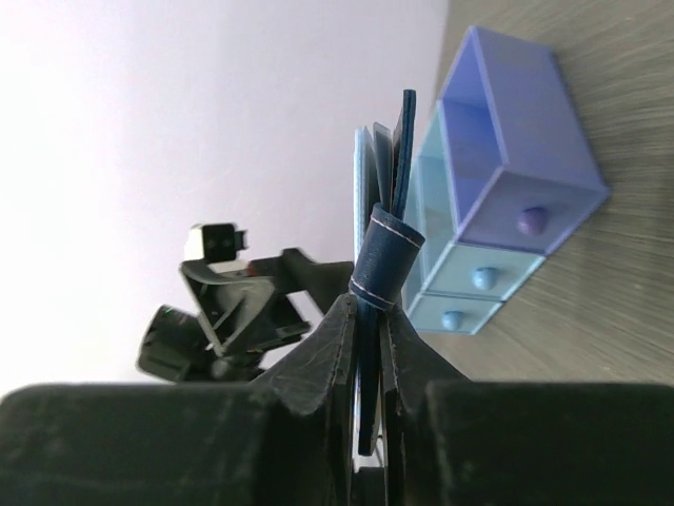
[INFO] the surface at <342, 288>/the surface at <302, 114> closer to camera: The surface at <342, 288>
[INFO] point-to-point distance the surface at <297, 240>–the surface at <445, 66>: 0.374 m
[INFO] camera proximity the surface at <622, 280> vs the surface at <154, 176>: The surface at <622, 280>
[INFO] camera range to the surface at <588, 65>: 0.310 m
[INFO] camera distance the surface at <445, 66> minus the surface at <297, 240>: -0.135 m
